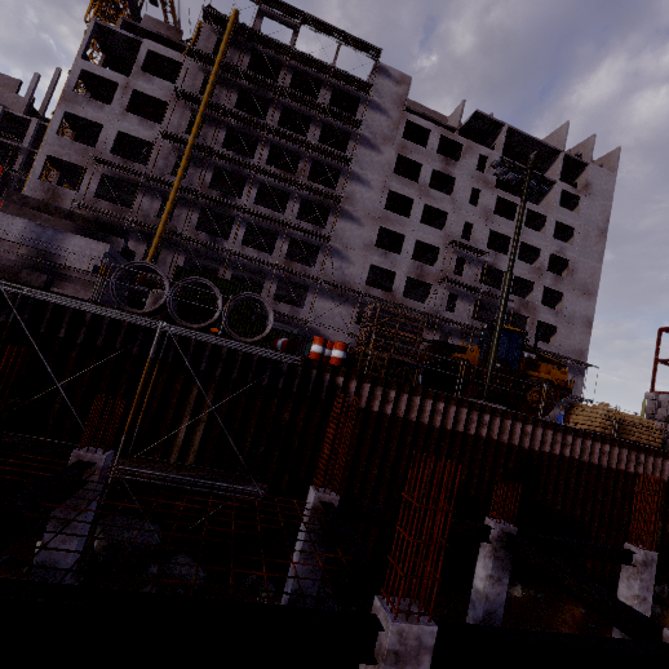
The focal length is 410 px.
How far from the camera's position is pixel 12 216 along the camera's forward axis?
51.3 ft

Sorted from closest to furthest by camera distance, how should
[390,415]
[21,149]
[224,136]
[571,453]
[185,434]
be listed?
1. [185,434]
2. [390,415]
3. [571,453]
4. [224,136]
5. [21,149]

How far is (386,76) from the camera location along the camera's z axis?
4199cm

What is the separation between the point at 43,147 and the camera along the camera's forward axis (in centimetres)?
3486

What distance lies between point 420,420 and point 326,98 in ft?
120

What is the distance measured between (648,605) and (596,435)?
6698 mm

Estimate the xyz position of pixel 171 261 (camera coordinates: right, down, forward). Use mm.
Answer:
(-13759, -6259, 36344)

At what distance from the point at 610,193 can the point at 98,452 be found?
2279 inches

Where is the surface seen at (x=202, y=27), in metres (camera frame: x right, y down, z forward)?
(-11.79, -27.71, 38.04)

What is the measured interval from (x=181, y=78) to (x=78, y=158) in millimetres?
11324

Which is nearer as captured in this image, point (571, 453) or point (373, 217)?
point (571, 453)

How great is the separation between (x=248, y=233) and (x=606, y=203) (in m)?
42.1

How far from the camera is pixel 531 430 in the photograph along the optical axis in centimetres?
1597

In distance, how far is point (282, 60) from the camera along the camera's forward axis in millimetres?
39701

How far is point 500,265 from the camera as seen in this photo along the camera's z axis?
43454 millimetres

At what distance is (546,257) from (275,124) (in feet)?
105

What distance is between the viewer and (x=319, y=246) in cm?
3907

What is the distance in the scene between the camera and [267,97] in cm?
3915

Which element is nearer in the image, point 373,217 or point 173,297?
point 173,297

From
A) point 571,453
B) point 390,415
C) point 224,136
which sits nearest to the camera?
point 390,415

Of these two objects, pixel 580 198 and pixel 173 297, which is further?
pixel 580 198

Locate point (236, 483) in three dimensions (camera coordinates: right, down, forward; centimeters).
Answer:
(-279, 433, 1234)

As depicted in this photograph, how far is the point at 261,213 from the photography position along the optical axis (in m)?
36.5
